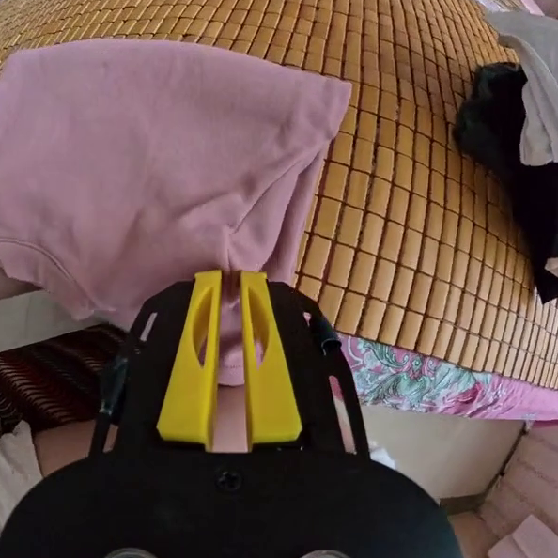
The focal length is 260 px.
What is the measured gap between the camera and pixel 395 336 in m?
0.276

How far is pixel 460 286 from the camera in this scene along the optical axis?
28.4 cm

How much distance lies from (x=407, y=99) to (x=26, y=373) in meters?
0.768

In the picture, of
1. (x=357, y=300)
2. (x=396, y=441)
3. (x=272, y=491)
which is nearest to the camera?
(x=272, y=491)

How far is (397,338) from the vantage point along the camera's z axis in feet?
0.914

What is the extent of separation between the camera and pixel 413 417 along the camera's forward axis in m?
0.897

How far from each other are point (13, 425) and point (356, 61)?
73.6 cm

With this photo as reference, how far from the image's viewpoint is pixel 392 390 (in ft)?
0.955

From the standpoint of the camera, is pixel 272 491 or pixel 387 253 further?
pixel 387 253

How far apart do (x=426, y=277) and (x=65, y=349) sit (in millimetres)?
704

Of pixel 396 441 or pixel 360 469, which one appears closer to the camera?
pixel 360 469

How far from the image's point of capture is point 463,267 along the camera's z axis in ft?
0.933

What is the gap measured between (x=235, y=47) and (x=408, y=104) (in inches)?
9.41

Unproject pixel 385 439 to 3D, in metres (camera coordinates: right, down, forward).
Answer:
(0.432, 0.605, 0.883)

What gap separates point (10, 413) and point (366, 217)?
58.2cm

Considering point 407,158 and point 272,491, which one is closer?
point 272,491

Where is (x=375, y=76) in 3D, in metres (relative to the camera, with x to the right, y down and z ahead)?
(0.139, -0.260, 0.279)

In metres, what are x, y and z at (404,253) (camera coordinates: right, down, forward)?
(0.138, -0.027, 0.276)

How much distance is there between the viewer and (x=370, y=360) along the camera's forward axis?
0.910 ft

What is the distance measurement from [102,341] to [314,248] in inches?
25.03

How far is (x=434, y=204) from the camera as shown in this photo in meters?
0.281

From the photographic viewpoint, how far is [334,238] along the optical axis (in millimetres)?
270

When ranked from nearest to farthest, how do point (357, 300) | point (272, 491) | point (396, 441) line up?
point (272, 491) → point (357, 300) → point (396, 441)
